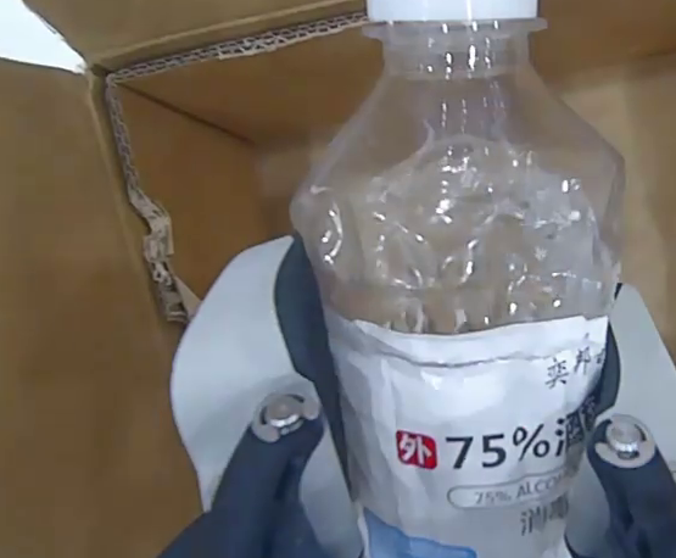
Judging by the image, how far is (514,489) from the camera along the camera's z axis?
0.332 ft

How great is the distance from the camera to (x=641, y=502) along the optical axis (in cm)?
7.5

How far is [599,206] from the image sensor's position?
91mm

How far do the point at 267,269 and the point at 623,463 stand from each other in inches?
2.90

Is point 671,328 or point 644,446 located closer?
point 644,446

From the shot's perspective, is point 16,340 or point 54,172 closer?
point 16,340

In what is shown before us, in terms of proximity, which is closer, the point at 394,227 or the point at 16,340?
the point at 394,227

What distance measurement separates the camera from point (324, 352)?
0.110 meters

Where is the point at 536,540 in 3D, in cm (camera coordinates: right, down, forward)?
(3.8, 5.1, 10.6)

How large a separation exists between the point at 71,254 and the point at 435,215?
0.485ft

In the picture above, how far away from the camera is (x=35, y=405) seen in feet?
0.579

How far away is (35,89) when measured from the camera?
0.202m

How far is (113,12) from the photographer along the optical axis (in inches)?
7.87

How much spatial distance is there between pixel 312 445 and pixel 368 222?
36 millimetres

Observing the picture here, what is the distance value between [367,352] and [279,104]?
8.39 inches

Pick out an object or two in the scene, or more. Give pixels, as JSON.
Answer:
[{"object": "clear plastic bottle", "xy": [461, 224]}]

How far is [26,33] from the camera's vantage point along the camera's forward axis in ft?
1.285

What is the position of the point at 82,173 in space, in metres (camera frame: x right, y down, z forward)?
(-0.083, -0.035, 0.211)
